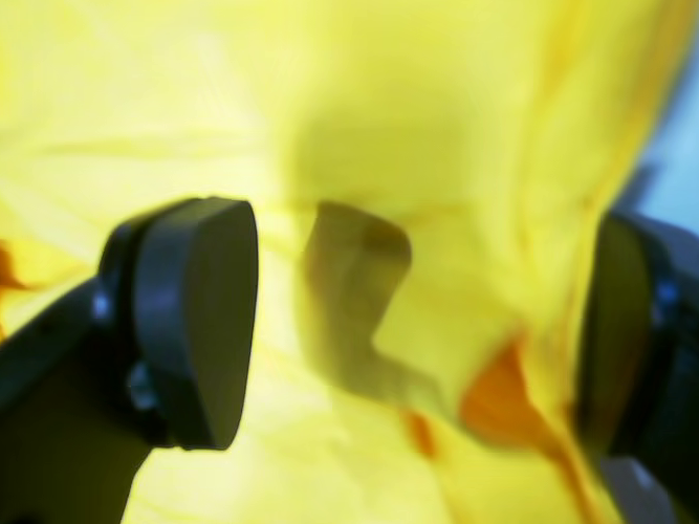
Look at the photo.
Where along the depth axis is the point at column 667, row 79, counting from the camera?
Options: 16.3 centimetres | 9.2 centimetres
9.2 centimetres
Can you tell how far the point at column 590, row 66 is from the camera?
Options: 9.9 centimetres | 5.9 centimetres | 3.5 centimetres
9.9 centimetres
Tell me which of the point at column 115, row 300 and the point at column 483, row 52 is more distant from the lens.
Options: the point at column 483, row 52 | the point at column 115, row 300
the point at column 483, row 52
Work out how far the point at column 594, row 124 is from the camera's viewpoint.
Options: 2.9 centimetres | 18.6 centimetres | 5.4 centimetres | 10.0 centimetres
10.0 centimetres
